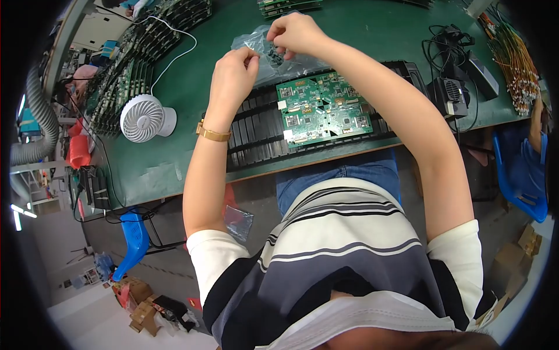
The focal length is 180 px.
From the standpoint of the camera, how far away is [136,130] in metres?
0.289

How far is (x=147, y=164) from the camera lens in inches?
16.76

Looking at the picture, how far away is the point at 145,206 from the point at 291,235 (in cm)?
116.4

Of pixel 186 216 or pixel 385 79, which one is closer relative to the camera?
pixel 385 79

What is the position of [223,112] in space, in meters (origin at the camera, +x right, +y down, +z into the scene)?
(-0.083, -0.081, 0.218)

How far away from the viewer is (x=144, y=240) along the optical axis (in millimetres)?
870

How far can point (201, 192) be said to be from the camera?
250mm

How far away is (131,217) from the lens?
925mm

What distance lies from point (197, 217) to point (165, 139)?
0.283 m

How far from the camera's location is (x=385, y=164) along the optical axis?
42.1 cm

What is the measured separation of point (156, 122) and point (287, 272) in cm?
41.4

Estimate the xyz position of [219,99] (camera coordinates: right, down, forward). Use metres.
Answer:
(-0.088, -0.098, 0.213)

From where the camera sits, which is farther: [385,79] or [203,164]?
[203,164]

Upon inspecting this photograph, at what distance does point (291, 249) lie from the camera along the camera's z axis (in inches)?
10.13

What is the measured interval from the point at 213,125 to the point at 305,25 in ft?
0.609

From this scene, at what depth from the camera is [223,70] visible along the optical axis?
205mm

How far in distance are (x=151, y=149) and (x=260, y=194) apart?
0.808m

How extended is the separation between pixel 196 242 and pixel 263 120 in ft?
0.821

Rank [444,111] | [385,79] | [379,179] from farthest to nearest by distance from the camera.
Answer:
[379,179] > [444,111] > [385,79]

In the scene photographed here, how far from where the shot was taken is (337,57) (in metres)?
0.186

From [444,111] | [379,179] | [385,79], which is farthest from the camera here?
[379,179]

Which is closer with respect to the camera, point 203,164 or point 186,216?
point 203,164

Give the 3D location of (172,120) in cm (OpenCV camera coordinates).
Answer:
(-28.5, -13.3, 36.9)
